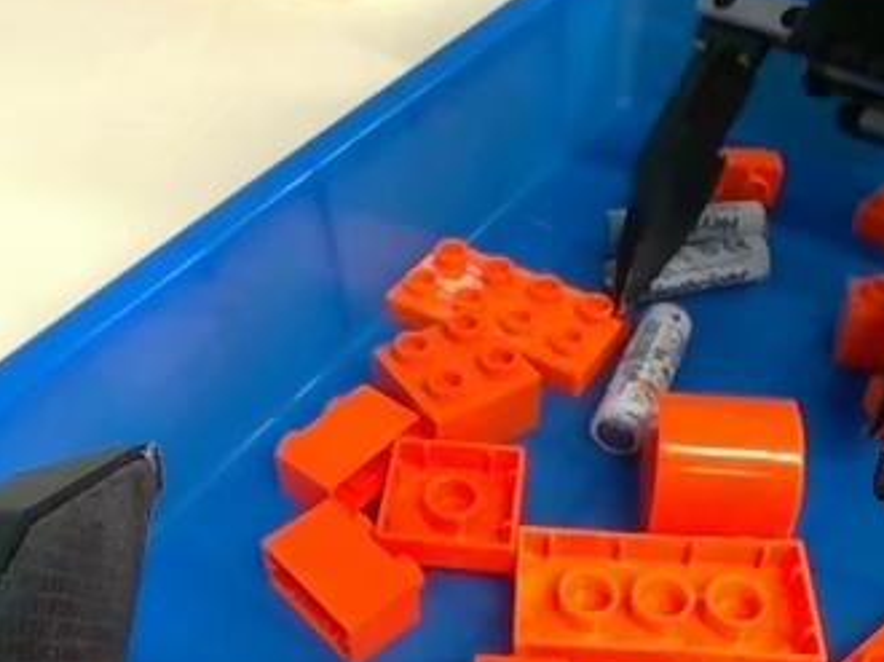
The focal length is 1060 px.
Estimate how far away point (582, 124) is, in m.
0.356
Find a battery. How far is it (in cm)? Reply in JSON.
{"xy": [622, 422], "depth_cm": 25.1}
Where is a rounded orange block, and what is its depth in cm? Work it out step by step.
Position in the image: (724, 456)
Opposite edges: (646, 463), (801, 468)
Span in pixels = √((801 − 646)² + (468 − 463)²) = 155 px
Physical span ≈ 3.1 cm
Distance = focal length × physical span ÷ span in pixels = 1060 × 3.1 ÷ 155 = 21.2 cm
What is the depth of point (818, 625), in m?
0.206
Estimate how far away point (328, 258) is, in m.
0.266
